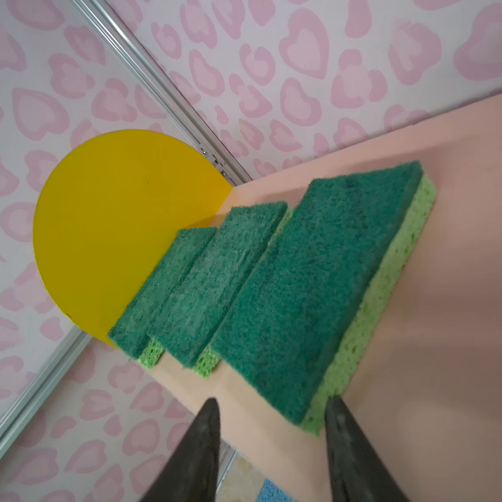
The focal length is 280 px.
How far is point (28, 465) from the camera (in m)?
0.466
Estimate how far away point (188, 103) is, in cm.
55.5
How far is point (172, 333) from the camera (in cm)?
18.3
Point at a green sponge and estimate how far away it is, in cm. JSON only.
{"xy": [296, 328], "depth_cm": 11.9}
